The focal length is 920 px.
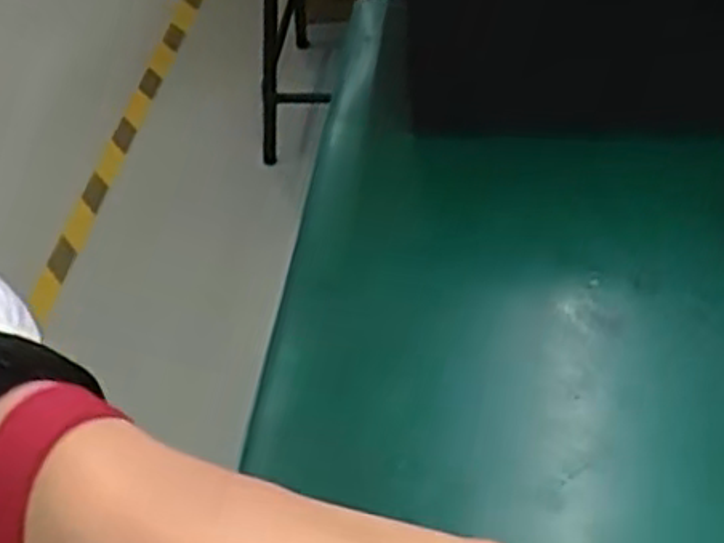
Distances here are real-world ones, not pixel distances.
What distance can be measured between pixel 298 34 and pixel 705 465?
6.244 feet

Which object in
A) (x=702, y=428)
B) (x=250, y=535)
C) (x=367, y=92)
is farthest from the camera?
(x=367, y=92)

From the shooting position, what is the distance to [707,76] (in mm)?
427

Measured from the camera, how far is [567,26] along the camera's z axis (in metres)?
0.416

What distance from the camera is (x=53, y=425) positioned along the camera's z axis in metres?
0.224

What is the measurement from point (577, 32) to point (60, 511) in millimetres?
313

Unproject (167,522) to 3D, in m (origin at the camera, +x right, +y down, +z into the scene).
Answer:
(-0.040, 0.053, 0.197)

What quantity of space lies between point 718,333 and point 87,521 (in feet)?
0.818

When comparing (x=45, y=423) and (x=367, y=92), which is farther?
(x=367, y=92)

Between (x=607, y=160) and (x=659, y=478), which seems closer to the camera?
(x=659, y=478)

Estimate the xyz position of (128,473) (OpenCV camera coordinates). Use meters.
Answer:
(-0.051, 0.045, 0.210)

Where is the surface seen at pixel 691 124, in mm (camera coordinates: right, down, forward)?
(158, -71, 432)

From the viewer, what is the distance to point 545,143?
43.7cm

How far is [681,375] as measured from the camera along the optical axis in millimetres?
339

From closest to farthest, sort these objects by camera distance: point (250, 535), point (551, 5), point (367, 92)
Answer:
point (250, 535)
point (551, 5)
point (367, 92)

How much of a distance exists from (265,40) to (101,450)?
152.7 cm

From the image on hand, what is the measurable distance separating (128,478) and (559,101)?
0.322m

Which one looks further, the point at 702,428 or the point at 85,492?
the point at 702,428

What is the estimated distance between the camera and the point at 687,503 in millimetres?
335

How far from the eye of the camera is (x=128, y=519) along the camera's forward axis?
198mm

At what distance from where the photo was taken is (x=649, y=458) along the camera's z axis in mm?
326

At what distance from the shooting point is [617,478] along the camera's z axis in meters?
0.328

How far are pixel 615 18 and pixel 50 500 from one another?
1.043 ft
